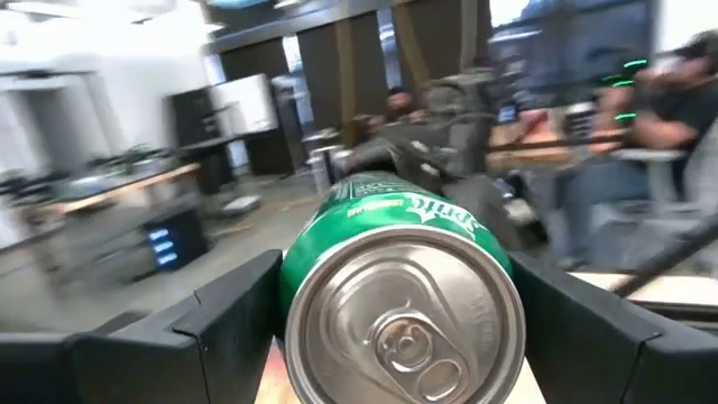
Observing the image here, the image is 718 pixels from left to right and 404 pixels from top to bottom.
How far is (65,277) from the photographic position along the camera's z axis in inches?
127.42

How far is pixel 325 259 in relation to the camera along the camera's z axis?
76 mm

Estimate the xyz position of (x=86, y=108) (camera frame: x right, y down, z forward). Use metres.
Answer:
(-2.914, -1.026, 3.799)

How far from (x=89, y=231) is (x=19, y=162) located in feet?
3.820

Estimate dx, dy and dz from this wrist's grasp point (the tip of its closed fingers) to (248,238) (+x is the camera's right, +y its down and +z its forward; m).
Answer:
(-1.089, 0.295, 3.332)

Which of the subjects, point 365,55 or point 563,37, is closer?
point 563,37

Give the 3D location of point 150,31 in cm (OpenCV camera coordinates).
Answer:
(-246.5, -202.0, 418.9)

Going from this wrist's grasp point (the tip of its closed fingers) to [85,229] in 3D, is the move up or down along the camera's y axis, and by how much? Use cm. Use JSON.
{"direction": "down", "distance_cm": 19.2}

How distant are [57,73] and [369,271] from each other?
488.3 cm

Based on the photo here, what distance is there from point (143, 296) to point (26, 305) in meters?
1.043

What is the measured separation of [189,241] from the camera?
3.256 m

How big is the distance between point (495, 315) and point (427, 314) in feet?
0.051

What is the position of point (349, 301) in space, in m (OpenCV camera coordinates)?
(-0.003, 0.020, 0.076)

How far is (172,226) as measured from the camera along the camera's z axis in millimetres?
3168

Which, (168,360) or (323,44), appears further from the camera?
(323,44)

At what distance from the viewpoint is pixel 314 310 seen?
3.03 inches

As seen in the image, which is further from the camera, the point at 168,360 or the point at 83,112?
the point at 83,112

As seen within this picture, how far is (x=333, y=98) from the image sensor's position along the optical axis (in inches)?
158.79

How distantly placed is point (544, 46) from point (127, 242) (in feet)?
12.948

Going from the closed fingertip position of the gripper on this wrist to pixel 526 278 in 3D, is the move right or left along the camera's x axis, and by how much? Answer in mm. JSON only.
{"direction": "right", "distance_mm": 31}

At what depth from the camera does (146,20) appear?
414.5 cm

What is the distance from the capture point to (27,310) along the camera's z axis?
9.227ft

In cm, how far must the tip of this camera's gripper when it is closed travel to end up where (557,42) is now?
340.8

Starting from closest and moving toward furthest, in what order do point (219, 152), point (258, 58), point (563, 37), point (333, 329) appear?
1. point (333, 329)
2. point (563, 37)
3. point (219, 152)
4. point (258, 58)

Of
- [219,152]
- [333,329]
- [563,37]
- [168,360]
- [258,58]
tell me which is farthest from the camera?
[258,58]

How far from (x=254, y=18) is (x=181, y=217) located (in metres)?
2.534

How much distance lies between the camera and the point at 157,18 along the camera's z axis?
13.819 ft
